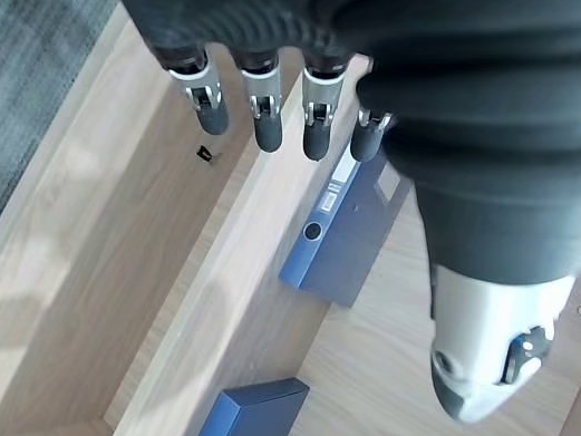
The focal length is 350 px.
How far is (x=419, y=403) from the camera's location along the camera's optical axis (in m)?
0.516

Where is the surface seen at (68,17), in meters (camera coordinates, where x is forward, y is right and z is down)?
(0.574, -0.349, -0.314)

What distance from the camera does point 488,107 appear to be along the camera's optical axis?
0.163ft

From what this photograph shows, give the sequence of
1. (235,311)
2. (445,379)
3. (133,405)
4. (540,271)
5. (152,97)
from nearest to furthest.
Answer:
(540,271)
(445,379)
(133,405)
(235,311)
(152,97)

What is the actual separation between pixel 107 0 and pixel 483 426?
877 millimetres

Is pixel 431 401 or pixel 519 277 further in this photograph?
pixel 431 401

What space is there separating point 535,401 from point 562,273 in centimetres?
51.8

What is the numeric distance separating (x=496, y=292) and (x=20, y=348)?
29.38 inches

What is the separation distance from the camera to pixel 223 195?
2.542ft

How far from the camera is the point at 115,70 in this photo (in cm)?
60.0

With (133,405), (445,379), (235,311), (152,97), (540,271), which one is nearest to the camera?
(540,271)

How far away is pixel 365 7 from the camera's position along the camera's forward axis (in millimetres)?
54

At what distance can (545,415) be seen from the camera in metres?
0.427

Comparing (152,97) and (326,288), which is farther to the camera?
(152,97)

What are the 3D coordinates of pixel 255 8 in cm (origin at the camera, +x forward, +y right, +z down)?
(6.8, -0.6, -3.9)

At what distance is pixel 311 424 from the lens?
1.878ft

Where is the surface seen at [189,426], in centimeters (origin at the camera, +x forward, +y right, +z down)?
(40.2, -12.2, 25.0)

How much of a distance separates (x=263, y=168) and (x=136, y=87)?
1.293ft

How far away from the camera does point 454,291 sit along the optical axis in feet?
0.234

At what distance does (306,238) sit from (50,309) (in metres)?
0.483

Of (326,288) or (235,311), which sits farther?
(326,288)

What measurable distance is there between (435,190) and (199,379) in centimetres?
40.0

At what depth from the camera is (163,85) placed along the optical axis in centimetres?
66.3
